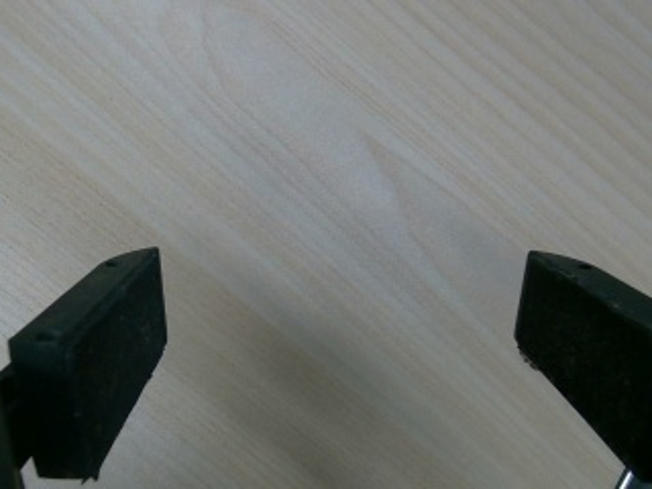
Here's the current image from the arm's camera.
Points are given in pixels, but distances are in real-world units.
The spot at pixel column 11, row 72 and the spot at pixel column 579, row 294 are 16.4 centimetres apart.
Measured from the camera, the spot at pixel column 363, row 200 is 15.2 centimetres away.
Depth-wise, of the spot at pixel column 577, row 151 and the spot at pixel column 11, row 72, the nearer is the spot at pixel column 11, row 72.
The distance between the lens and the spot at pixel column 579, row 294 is 8.0 centimetres.
